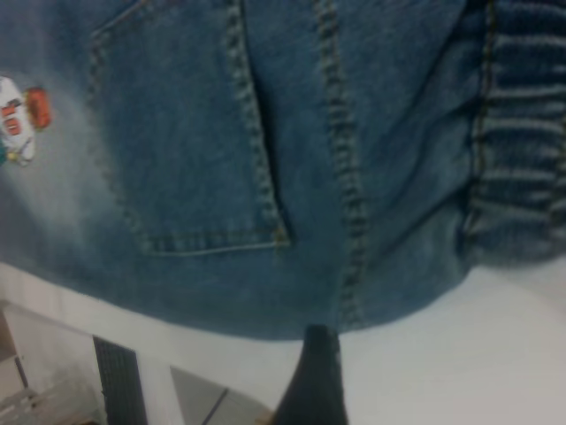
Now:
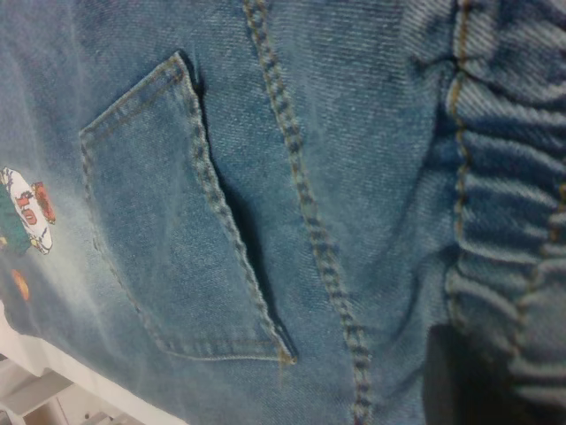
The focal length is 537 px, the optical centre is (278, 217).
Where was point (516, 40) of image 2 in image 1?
out of view
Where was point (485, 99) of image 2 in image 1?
out of view
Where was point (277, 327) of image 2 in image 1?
[279, 210]
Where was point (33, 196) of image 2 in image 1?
[21, 103]
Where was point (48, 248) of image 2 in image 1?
[29, 159]
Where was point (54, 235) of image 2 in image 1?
[40, 145]
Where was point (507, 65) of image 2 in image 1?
out of view
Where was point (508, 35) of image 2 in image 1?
out of view
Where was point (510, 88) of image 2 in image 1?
out of view
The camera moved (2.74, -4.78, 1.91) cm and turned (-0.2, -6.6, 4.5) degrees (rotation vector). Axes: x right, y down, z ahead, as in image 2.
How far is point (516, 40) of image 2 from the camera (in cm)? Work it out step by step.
Same point in image 1: out of view, so can't triangulate
Depth ≈ 11.0 cm
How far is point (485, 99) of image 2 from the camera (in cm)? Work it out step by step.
Same point in image 1: out of view, so can't triangulate
Depth ≈ 11.8 cm
